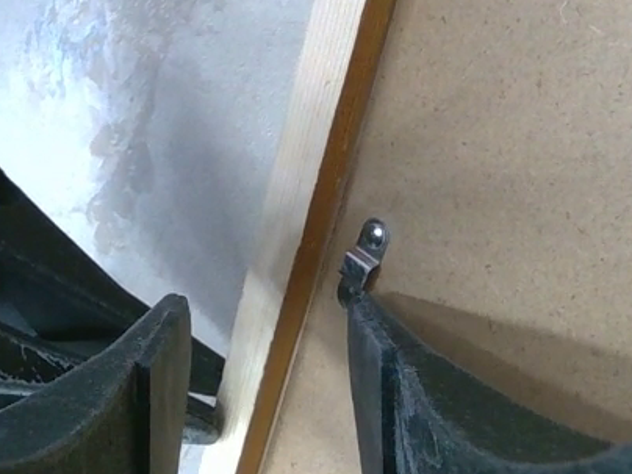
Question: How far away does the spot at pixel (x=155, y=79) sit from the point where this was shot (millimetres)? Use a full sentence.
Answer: The spot at pixel (x=155, y=79) lies at roughly 225 millimetres from the camera.

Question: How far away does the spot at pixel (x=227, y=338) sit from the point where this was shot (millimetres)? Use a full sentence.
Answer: The spot at pixel (x=227, y=338) lies at roughly 209 millimetres from the camera.

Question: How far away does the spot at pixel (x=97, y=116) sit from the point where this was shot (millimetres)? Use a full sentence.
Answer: The spot at pixel (x=97, y=116) lies at roughly 258 millimetres from the camera.

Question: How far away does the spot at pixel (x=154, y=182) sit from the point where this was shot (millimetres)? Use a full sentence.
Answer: The spot at pixel (x=154, y=182) lies at roughly 233 millimetres from the camera.

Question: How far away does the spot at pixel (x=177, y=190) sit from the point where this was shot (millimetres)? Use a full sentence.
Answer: The spot at pixel (x=177, y=190) lies at roughly 222 millimetres from the camera.

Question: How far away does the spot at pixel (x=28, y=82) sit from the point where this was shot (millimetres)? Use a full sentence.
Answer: The spot at pixel (x=28, y=82) lies at roughly 306 millimetres from the camera.

